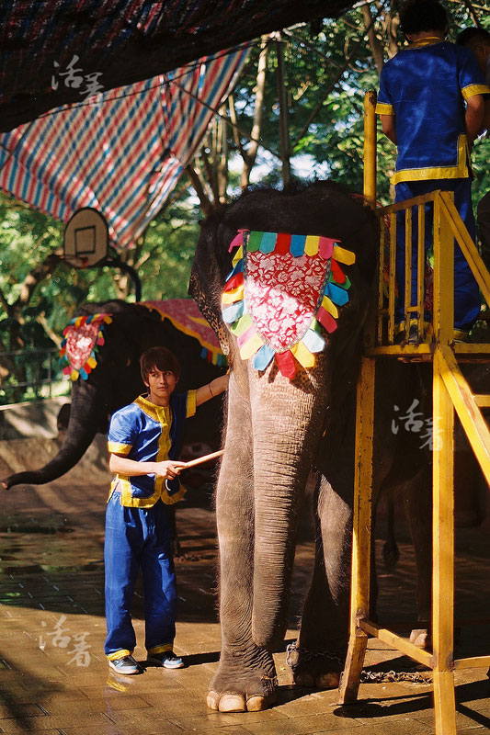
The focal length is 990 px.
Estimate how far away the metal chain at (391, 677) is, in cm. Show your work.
Opposite edges: (361, 677), (431, 677)
Real size ≈ 32.8 cm
Size in the image = 431 - 361 = 70 px
Distance = focal length · real size / size in the image = 990 · 32.8 / 70 = 463.9 cm
